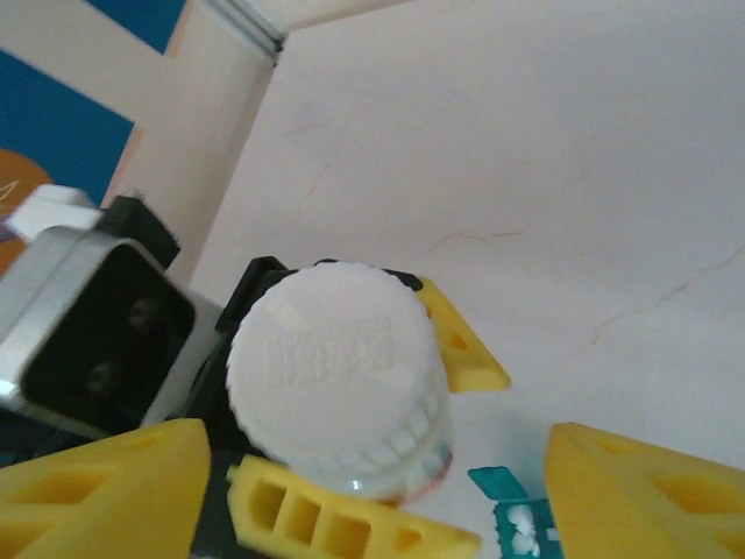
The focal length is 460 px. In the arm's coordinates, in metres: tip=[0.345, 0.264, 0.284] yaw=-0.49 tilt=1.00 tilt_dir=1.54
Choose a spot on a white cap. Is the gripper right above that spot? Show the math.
White cap: at (338, 387)
Where the gripper would land: (376, 443)
Offset right in the image ≈ 0.003 m
Offset up in the image ≈ 0.009 m
Image right, in the arm's axes = (cos(yaw), sin(yaw)) = (cos(-0.49), sin(-0.49)) = (0.882, -0.471)
Image up, in the arm's axes = (-sin(yaw), cos(yaw)) = (0.471, 0.882)
Move = offset right × image right + offset up × image up = 0.003 × (0.882, -0.471) + 0.009 × (0.471, 0.882) = (0.007, 0.007) m
New position = tip + move = (0.345, 0.264) + (0.007, 0.007) = (0.352, 0.271) m
Length of the move = √(0.007² + 0.007²) = 0.010 m
Lined up (within 0.02 m)? 0.010 < 0.02, so yes
